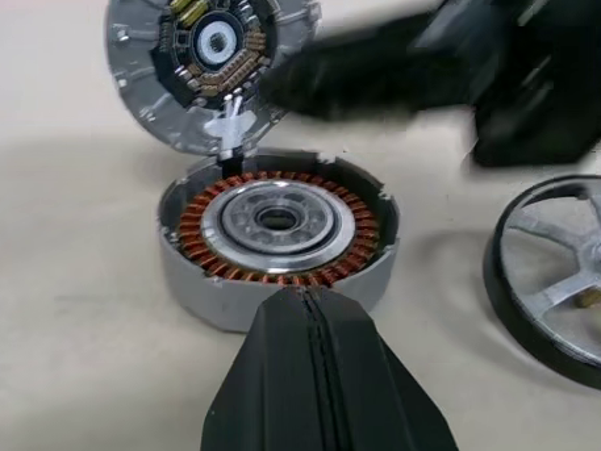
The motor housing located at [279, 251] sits 18.8 centimeters from the camera.
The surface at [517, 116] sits 13.3 centimeters from the camera.
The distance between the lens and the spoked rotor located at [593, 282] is 18.1 centimeters.
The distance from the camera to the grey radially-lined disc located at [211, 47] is 21.6 centimeters.
